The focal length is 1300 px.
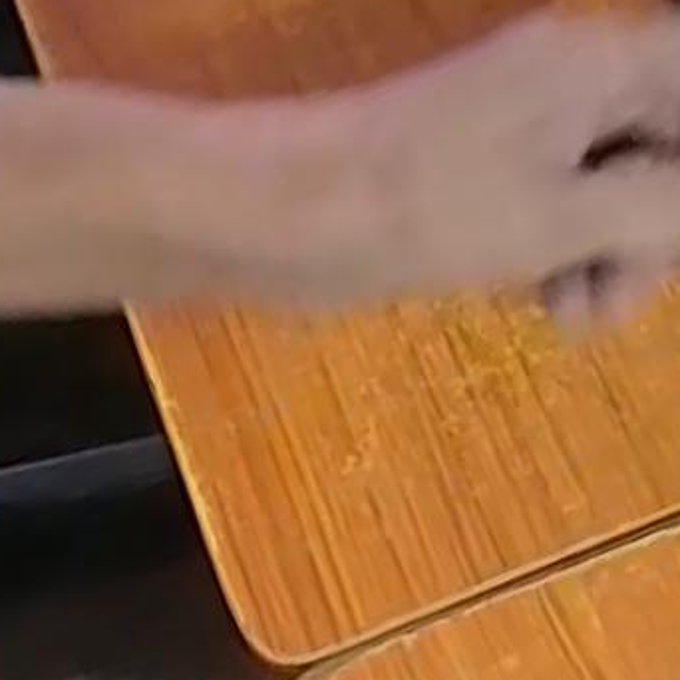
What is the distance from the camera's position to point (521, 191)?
0.875 feet

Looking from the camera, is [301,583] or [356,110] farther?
[301,583]

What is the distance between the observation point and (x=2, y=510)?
2.206ft

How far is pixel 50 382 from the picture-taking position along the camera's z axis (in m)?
0.961

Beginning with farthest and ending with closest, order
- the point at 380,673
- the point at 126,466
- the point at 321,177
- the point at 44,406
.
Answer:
the point at 44,406
the point at 126,466
the point at 380,673
the point at 321,177

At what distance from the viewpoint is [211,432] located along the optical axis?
36.5cm

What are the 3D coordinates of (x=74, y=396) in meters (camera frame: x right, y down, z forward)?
(-0.196, 0.042, 0.964)

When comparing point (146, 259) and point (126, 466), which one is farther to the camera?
point (126, 466)

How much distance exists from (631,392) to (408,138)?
0.137 metres

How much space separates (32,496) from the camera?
670mm

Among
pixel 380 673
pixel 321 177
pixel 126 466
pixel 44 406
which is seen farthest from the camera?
pixel 44 406

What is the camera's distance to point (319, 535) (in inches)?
14.17

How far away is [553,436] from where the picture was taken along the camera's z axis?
1.211 feet

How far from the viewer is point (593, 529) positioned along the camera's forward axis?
36.0cm

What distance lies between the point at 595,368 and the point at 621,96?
0.114 metres

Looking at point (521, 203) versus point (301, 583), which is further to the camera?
point (301, 583)

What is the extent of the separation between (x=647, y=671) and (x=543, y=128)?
157 mm

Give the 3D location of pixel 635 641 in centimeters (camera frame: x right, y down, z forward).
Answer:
(7.8, 8.0, 35.0)

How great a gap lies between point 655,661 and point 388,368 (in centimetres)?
10.6

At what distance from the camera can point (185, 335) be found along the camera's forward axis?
36.9cm

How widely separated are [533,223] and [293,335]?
118mm

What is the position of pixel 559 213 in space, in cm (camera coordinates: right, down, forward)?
(4.6, -2.7, 27.3)

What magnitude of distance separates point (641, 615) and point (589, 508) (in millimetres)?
31
